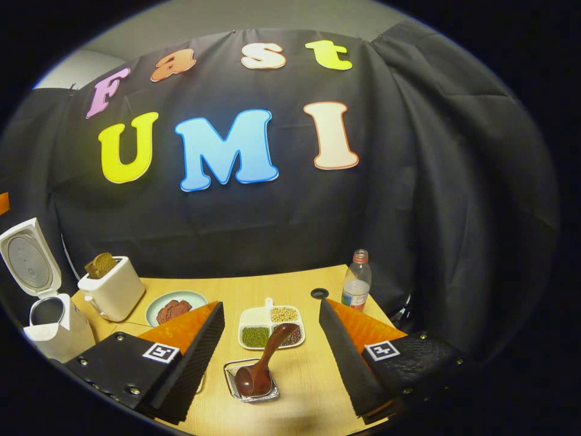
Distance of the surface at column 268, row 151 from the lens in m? Around 0.621 metres.
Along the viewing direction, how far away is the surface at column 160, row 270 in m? The camera is 0.638 metres from the surface at column 160, row 270.
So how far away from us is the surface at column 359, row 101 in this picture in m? The surface at column 359, row 101 sits about 0.622 metres away.
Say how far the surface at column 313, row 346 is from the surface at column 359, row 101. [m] Best guess: 0.931 metres.
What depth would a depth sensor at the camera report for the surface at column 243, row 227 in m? I'd estimate 0.661 metres.
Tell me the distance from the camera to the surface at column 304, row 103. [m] About 0.602 metres from the camera.
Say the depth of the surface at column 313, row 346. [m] 0.338 metres.
